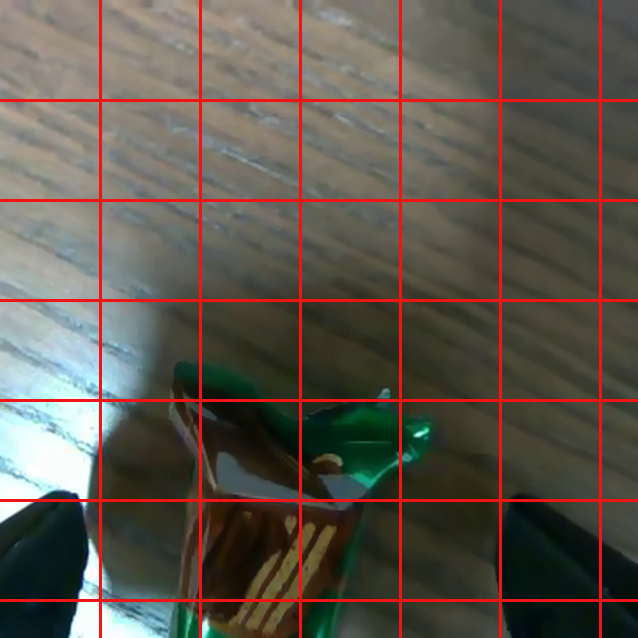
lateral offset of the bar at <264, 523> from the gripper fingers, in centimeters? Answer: left: 0.2
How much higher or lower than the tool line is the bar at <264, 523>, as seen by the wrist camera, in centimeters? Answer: up: 1.3
